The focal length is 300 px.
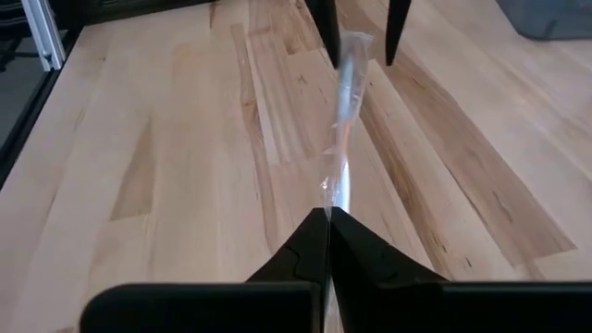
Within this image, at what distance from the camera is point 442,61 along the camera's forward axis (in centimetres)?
30.6

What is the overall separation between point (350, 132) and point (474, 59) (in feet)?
0.536

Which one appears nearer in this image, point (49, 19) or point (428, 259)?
point (428, 259)

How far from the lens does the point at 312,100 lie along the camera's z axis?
0.286 metres

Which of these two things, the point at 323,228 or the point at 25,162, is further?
the point at 25,162

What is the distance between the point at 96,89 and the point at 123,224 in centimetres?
19.8

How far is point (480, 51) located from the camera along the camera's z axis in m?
0.309

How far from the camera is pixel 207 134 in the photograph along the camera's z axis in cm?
27.0

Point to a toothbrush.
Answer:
[344,121]

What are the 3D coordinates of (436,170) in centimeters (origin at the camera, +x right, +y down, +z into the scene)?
(10.1, 0.4, 22.4)

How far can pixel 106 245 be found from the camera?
210 mm

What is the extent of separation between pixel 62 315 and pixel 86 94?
24.1cm

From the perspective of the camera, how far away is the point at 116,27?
1.388 ft

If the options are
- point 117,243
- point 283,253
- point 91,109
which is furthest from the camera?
point 91,109

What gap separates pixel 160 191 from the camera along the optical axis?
0.235 m

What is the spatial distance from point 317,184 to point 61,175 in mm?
223

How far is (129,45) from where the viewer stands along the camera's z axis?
38.6 centimetres

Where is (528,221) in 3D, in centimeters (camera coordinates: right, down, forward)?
(14.8, 3.6, 19.3)
